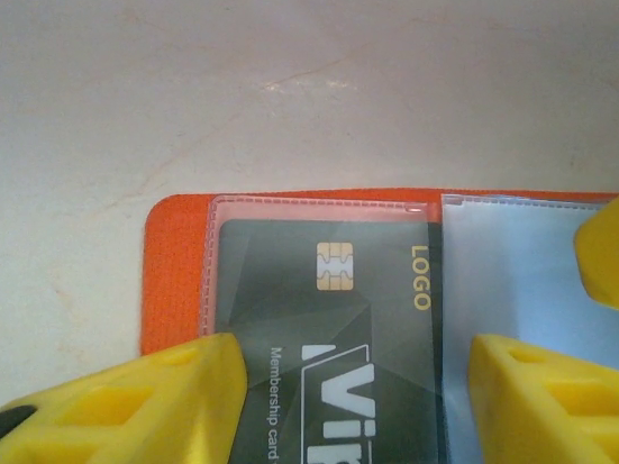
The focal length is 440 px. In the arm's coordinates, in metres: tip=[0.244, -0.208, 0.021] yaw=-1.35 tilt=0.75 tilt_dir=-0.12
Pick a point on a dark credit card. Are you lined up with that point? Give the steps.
Dark credit card: pixel (320, 317)
Where the gripper would land if it went straight down: (343, 355)
Offset right in the image ≈ -0.005 m
Offset up in the image ≈ 0.008 m
Image right, in the arm's axes = (cos(yaw), sin(yaw)) = (cos(-1.35), sin(-1.35)) = (0.219, -0.976)
Image up, in the arm's axes = (-sin(yaw), cos(yaw)) = (0.976, 0.219)
Move = offset right × image right + offset up × image up = -0.005 × (0.219, -0.976) + 0.008 × (0.976, 0.219) = (0.007, 0.007) m
New position = tip + move = (0.244, -0.208) + (0.007, 0.007) = (0.251, -0.201) m
Distance to move = √(0.007² + 0.007²) = 0.010 m
Lined up (within 0.02 m)? 0.010 < 0.02, so yes
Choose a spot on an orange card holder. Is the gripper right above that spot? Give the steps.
Orange card holder: pixel (173, 274)
Where the gripper would land if it went straight down: (343, 355)
Offset right in the image ≈ -0.038 m
Offset up in the image ≈ 0.019 m
Image right, in the arm's axes = (cos(yaw), sin(yaw)) = (cos(-1.35), sin(-1.35)) = (0.219, -0.976)
Image up, in the arm's axes = (-sin(yaw), cos(yaw)) = (0.976, 0.219)
Move = offset right × image right + offset up × image up = -0.038 × (0.219, -0.976) + 0.019 × (0.976, 0.219) = (0.010, 0.041) m
New position = tip + move = (0.244, -0.208) + (0.010, 0.041) = (0.254, -0.167) m
Distance to move = √(0.010² + 0.041²) = 0.042 m
Lined up (within 0.02 m)? 0.042 ≥ 0.02, so no
